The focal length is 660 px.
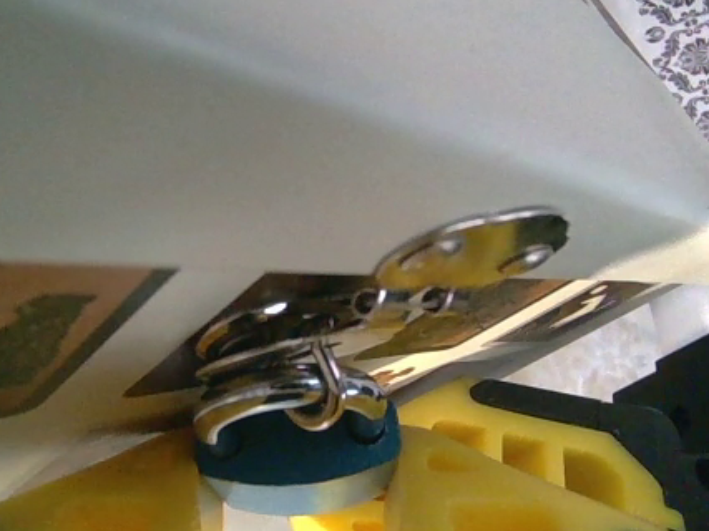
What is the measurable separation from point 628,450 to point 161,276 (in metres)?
0.109

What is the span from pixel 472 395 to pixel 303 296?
8.0 cm

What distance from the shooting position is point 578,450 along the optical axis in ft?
0.416

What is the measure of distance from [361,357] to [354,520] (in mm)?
40

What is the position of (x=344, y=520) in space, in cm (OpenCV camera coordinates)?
(-0.2, 4.5, 11.8)

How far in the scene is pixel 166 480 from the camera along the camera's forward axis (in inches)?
2.96

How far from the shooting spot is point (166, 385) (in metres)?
0.072

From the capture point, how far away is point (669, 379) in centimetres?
15.8

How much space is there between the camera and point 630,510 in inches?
4.73

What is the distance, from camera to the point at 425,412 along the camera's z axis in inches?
5.11

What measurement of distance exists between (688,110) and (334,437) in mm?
601

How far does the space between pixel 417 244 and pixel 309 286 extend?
11mm

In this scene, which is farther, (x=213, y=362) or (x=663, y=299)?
(x=663, y=299)

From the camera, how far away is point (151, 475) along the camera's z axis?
76 mm

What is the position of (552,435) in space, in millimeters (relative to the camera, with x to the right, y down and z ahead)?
(37, 32, 128)

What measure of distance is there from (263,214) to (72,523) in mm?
46

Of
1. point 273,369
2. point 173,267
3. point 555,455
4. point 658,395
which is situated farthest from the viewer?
point 658,395

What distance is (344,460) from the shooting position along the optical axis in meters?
0.079

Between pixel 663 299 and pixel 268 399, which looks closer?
pixel 268 399

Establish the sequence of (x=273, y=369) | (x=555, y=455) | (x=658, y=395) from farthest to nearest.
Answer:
1. (x=658, y=395)
2. (x=555, y=455)
3. (x=273, y=369)

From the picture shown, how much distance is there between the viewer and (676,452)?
13.1 cm

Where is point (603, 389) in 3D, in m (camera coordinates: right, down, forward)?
(0.169, 0.084, 0.467)
